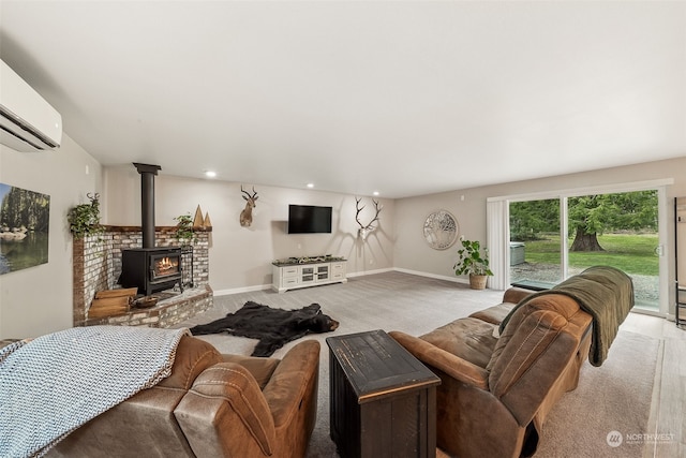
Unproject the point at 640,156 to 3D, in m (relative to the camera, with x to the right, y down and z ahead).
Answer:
(3.96, -0.97, 3.34)

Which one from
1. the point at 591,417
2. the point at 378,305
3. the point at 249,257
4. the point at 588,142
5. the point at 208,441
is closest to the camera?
the point at 208,441

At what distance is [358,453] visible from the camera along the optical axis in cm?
111

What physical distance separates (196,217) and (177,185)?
68 centimetres

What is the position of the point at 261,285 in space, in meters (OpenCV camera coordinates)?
(-1.78, 1.23, 5.44)

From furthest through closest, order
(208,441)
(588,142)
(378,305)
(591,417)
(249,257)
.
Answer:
1. (249,257)
2. (378,305)
3. (588,142)
4. (591,417)
5. (208,441)

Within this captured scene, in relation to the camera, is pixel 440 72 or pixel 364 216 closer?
pixel 440 72

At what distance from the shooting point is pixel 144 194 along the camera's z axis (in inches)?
150

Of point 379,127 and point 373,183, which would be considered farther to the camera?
point 373,183

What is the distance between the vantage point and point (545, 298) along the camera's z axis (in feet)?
4.34

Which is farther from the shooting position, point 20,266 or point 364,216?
point 364,216

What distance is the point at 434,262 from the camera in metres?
6.64

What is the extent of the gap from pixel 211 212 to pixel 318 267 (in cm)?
250

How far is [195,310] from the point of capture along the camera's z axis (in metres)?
3.80

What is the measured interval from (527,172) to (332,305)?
4.00 m

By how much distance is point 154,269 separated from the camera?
11.8 feet

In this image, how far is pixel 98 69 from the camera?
5.10 ft

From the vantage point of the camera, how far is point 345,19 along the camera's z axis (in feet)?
3.94

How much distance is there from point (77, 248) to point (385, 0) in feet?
12.2

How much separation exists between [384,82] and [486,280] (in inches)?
204

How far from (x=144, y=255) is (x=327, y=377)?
304 cm

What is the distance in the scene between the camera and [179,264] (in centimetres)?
404

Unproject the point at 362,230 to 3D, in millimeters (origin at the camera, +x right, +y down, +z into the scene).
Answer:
(550, 30, 6953)
